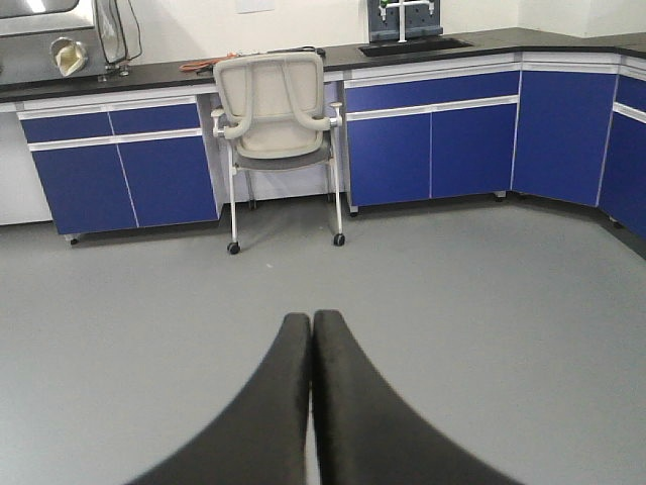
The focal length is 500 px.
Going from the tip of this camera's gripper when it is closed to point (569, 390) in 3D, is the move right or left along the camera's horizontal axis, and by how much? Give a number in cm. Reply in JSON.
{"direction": "right", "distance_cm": 70.4}

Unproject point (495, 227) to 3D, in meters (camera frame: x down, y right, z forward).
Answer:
(0.032, 0.822, 2.236)

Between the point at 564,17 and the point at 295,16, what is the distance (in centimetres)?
130.9

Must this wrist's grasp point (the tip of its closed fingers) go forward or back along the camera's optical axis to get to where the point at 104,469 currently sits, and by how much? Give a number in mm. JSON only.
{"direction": "forward", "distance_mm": 1158}

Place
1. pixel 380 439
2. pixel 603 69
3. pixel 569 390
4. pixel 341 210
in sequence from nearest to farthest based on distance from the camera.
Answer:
pixel 380 439, pixel 569 390, pixel 603 69, pixel 341 210

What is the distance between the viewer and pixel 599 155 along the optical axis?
208.4 centimetres

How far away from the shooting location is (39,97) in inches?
83.66

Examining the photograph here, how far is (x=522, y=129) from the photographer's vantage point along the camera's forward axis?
226.8 centimetres

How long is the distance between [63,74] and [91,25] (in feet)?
0.802

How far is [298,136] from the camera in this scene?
2.080 meters

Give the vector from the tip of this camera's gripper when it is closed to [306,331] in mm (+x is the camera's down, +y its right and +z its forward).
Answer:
(-7, -1, -16)

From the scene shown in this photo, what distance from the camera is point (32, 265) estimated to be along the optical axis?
7.669ft

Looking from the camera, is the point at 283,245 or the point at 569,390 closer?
the point at 569,390

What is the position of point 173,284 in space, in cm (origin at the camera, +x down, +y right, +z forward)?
(26.3, -56.7, 205.9)

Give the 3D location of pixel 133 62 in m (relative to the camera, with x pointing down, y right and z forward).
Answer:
(-0.857, -0.957, 2.716)

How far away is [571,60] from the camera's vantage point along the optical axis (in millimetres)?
2026

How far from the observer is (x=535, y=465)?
3.865 ft

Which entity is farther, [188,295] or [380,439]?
[188,295]

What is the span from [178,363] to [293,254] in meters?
0.742

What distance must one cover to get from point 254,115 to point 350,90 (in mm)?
462

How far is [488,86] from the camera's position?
2.201 m

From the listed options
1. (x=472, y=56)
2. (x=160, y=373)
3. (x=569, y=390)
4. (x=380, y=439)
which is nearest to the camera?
(x=380, y=439)

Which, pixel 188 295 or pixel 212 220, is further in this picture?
pixel 212 220

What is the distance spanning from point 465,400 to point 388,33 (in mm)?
1976

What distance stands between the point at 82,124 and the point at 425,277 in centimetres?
159.0

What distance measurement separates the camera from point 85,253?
2397mm

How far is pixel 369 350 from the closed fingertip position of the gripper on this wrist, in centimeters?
152.4
